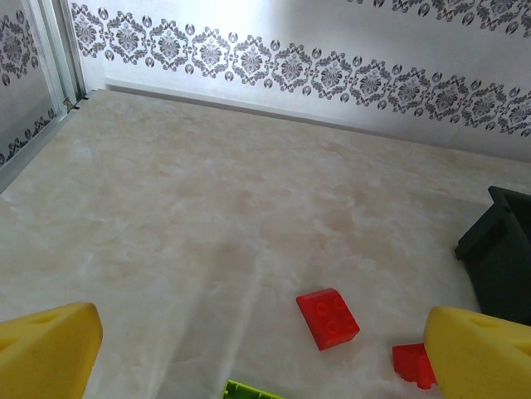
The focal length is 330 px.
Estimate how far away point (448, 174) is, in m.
0.47
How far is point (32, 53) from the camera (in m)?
0.43
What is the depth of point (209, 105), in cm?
52.2
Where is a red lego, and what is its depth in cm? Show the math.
Position in the image: (328, 317)
Opposite edges: (317, 292), (341, 343)
Size in pixels = sqrt((341 - 317)^2 + (343 - 292)^2) = 56 px
Real size: about 4.4 cm
Distance = focal length * real size / size in pixels = 330 * 4.4 / 56 = 25.9 cm
